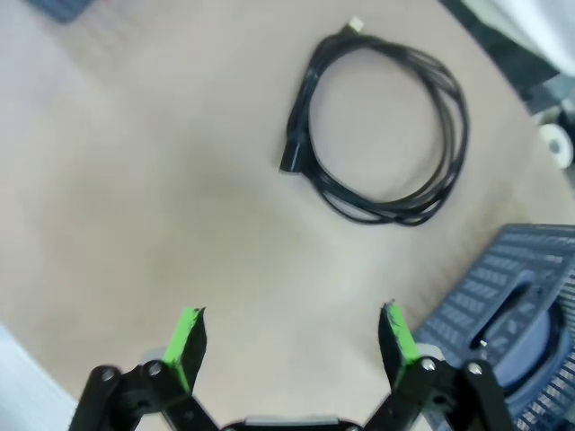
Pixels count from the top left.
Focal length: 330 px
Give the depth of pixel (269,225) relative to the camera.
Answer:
Approx. 27.5 centimetres
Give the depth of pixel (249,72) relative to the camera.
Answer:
Approx. 26.1 centimetres
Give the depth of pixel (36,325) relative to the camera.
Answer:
Approx. 26.5 centimetres
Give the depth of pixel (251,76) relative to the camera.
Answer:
Approx. 26.1 centimetres
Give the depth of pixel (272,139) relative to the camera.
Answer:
Approx. 26.8 centimetres
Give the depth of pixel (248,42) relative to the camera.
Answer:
Approx. 25.8 centimetres
